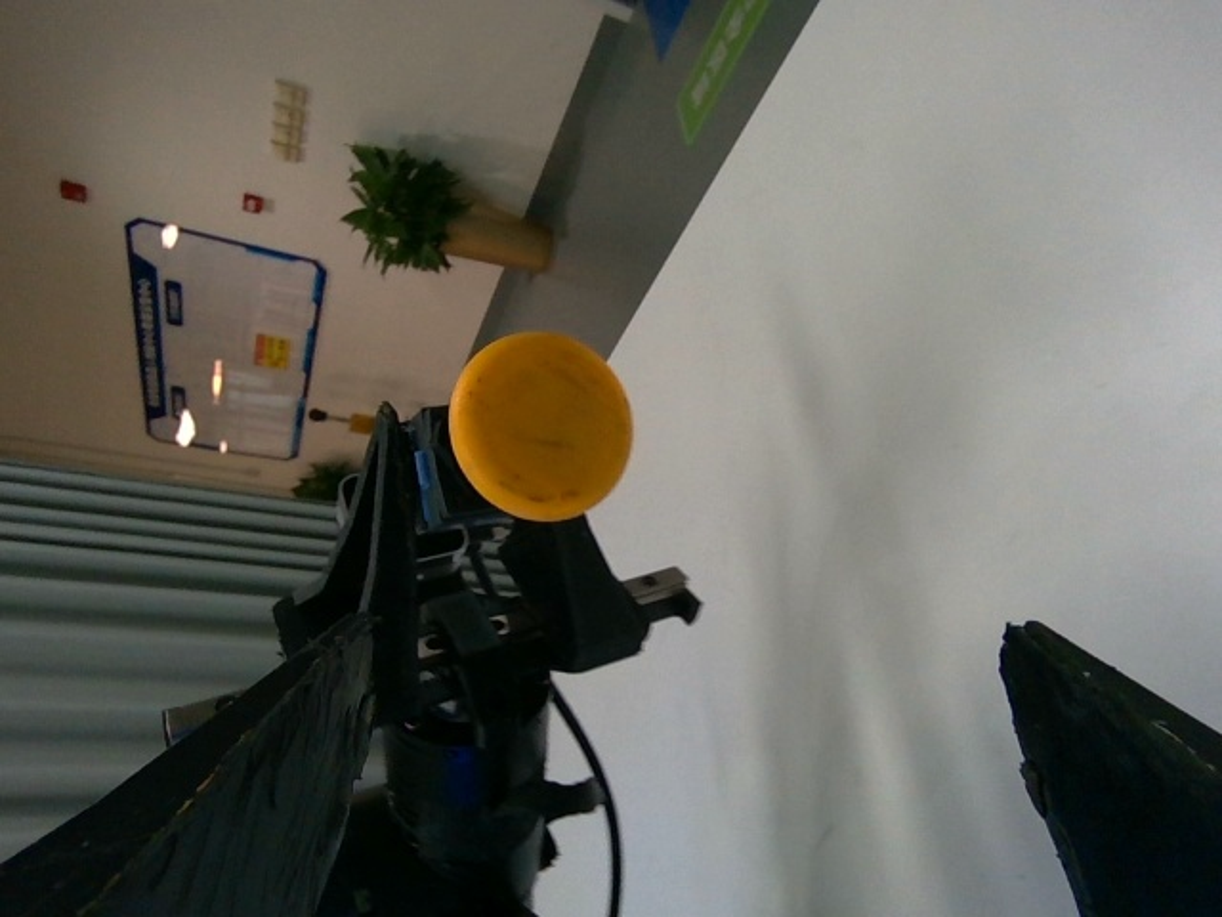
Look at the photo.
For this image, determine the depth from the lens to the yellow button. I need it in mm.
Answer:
168 mm
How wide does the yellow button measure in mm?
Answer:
40 mm
